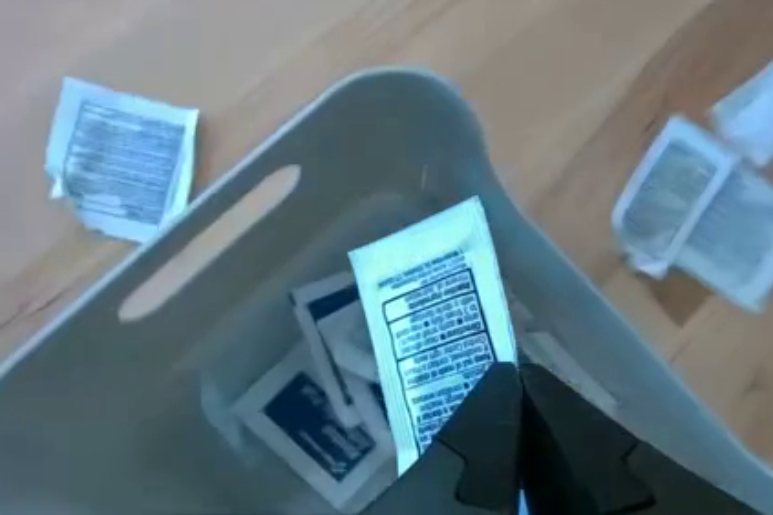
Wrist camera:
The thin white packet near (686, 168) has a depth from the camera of 24 cm.
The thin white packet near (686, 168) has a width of 3 cm.
